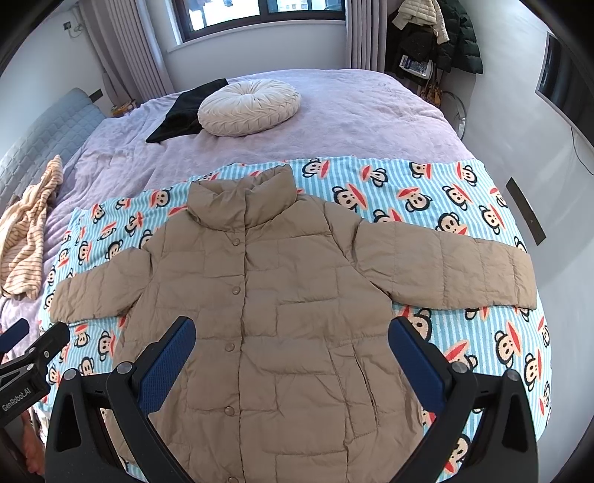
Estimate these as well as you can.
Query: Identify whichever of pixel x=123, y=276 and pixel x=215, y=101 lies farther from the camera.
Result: pixel x=215, y=101
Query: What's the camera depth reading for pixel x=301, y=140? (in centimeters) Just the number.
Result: 60.7
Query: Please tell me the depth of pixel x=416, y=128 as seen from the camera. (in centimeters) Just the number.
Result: 60.5
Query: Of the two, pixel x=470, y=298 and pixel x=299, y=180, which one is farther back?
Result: pixel x=299, y=180
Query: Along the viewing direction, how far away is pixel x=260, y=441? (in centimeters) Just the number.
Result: 24.1
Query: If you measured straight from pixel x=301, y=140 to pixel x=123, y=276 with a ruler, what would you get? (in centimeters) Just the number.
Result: 59.3
